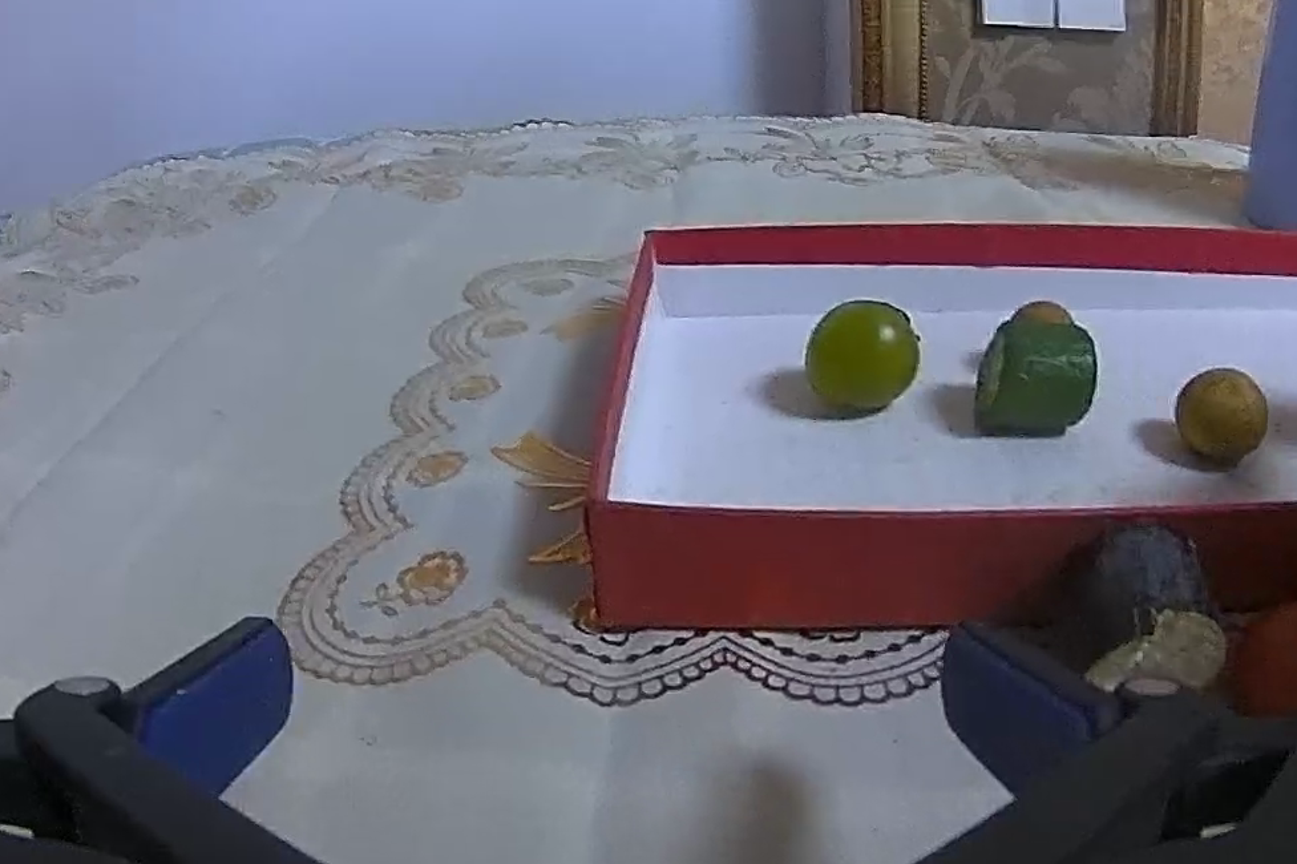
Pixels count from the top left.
The green round fruit at <861, 356> measures thirty-six millimetres across.
A string stretched from the green round fruit at <861, 356> to the brown round fruit at <1223, 415> would measure one hundred twelve millimetres.
